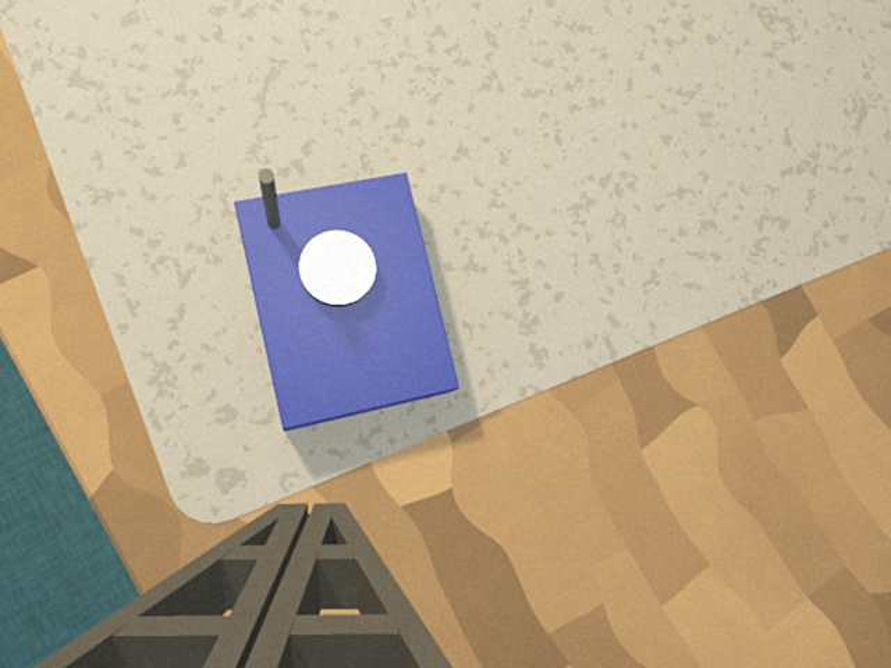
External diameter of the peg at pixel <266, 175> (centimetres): 0.5
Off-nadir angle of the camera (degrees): 14
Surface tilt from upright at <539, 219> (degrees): 90
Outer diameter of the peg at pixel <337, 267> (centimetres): 2.7
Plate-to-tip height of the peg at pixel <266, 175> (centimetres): 4.8
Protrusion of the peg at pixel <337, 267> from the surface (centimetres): 0.7
